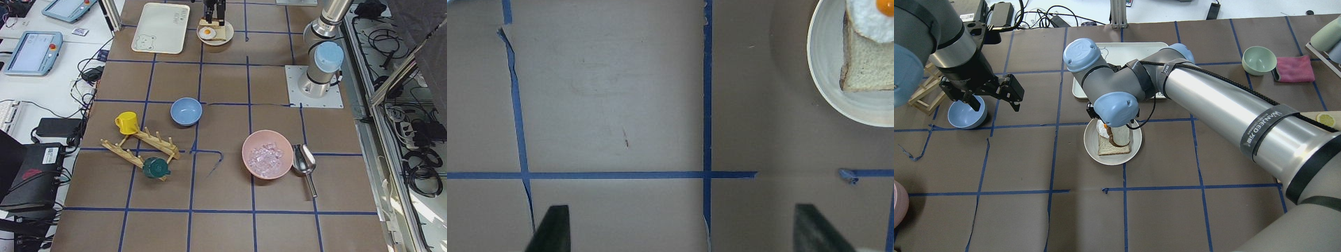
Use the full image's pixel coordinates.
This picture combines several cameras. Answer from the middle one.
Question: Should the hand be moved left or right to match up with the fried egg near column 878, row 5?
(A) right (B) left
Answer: (A) right

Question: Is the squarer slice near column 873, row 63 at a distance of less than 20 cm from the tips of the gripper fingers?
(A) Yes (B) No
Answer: (B) No

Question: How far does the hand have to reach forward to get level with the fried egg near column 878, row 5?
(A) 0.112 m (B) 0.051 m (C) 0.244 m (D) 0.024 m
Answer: (C) 0.244 m

